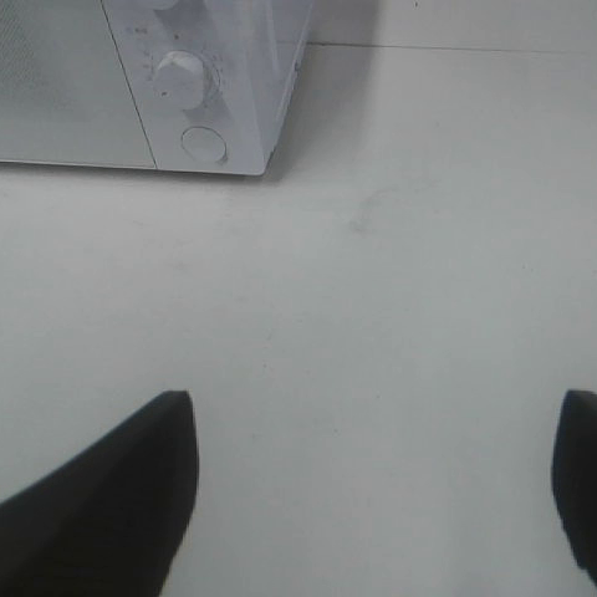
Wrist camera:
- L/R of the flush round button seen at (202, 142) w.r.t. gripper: Left
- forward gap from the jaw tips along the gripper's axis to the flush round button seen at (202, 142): 409 mm
